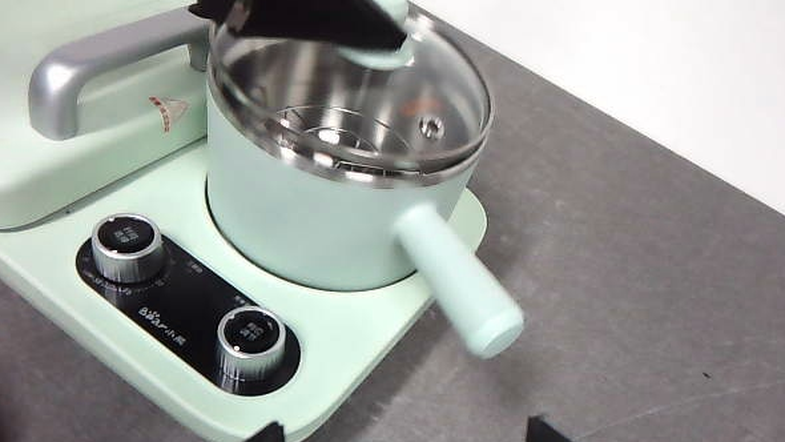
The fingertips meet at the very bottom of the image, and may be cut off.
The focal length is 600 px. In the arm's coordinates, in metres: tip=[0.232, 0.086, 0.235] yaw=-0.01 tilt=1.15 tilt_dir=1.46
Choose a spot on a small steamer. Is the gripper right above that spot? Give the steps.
Small steamer: at (314, 205)
Spot straight below the gripper: below the image
Error right in the image ≈ -0.028 m
Error up in the image ≈ 0.176 m
Image right, in the arm's axes = (cos(yaw), sin(yaw)) = (cos(-0.01), sin(-0.01)) = (1.000, -0.010)
Image up, in the arm's axes = (-sin(yaw), cos(yaw)) = (0.010, 1.000)
Move = error right × image right + error up × image up = -0.028 × (1.000, -0.010) + 0.176 × (0.010, 1.000) = (-0.026, 0.176) m
Goal = tip + move = (0.232, 0.086) + (-0.026, 0.176) = (0.206, 0.262) m
Length of the move = √((-0.026)² + 0.176²) = 0.178 m
Lined up (within 0.02 m)? 0.178 ≥ 0.02, so no
